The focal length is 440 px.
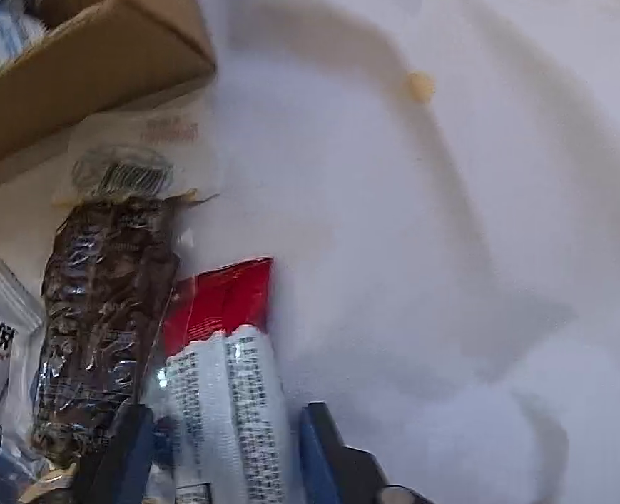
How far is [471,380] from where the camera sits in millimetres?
121

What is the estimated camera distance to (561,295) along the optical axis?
0.121m

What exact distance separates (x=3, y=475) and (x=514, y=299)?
18.5 centimetres

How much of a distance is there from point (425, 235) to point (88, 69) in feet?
0.352

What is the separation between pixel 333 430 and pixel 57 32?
0.357 ft

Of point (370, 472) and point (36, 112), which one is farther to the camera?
point (36, 112)

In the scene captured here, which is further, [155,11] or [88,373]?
[88,373]

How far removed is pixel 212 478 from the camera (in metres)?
0.097

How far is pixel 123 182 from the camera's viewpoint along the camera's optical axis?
0.487 ft

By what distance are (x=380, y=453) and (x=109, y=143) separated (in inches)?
5.73

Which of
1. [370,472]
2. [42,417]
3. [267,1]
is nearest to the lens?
[370,472]

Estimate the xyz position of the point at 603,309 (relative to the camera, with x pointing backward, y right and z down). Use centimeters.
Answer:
(-11.6, 9.4, 1.4)

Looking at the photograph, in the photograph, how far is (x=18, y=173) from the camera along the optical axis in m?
0.159

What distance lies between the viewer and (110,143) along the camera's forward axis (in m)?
0.154

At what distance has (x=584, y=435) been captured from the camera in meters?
0.110

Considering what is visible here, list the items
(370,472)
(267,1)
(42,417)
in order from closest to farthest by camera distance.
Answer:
(370,472) → (42,417) → (267,1)

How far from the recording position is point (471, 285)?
0.412ft

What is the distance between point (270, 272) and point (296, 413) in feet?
0.140

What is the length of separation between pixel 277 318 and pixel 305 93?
7.6 centimetres

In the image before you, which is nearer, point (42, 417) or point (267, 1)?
point (42, 417)

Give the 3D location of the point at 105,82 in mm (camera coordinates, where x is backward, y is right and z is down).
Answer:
(-122, -62, -56)

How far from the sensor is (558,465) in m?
0.110

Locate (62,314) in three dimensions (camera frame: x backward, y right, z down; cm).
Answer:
(-12.5, -8.0, 1.9)
